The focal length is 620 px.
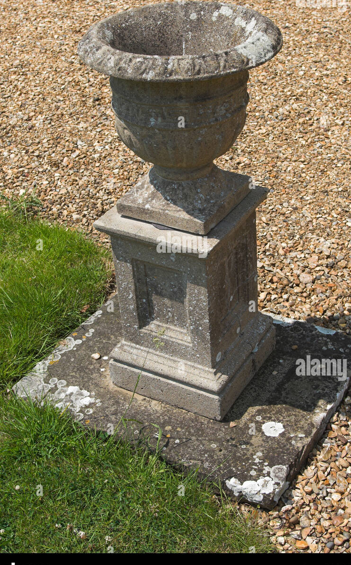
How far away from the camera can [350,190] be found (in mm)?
5108

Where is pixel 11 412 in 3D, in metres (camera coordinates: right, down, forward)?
(-0.93, 0.74, 3.53)

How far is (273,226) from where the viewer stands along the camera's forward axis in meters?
4.93

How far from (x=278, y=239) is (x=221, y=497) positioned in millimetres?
2259

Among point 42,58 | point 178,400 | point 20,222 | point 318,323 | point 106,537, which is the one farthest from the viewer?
point 42,58

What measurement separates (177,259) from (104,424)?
1.05 m

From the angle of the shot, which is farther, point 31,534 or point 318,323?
point 318,323

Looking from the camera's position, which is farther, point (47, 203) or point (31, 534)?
point (47, 203)

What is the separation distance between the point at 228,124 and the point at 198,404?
1533 mm

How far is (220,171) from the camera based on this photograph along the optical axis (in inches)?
126

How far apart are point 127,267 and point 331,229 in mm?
2120

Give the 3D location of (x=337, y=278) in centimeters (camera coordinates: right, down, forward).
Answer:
(117, -3, 443)

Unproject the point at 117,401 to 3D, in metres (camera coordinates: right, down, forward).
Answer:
(-0.34, 0.69, 3.60)

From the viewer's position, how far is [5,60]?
7.27 m

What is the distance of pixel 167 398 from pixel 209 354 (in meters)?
0.42

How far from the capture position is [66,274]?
4489 millimetres

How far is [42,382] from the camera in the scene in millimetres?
3743

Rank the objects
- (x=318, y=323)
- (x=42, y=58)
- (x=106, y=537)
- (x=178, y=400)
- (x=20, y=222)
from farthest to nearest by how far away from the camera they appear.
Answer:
(x=42, y=58) > (x=20, y=222) > (x=318, y=323) > (x=178, y=400) > (x=106, y=537)

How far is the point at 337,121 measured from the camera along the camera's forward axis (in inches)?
229

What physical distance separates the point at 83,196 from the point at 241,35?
2.85m

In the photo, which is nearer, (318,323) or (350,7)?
(318,323)

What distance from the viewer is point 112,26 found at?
9.67 ft
